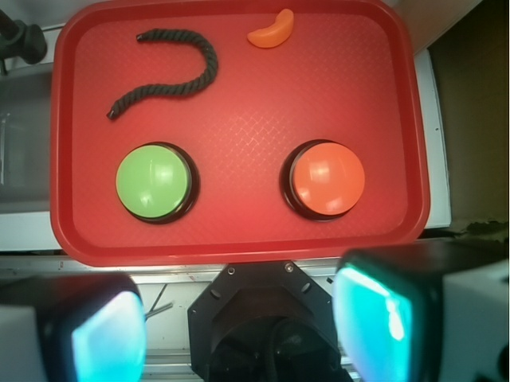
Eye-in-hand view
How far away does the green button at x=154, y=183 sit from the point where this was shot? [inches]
10 in, roughly.
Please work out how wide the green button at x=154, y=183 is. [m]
About 0.07 m across.
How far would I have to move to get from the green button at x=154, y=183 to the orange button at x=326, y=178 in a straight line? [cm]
Roughly 16 cm in a straight line.
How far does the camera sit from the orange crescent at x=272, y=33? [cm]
It's about 28 cm away.
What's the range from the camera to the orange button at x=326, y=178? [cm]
Somewhere near 25 cm.
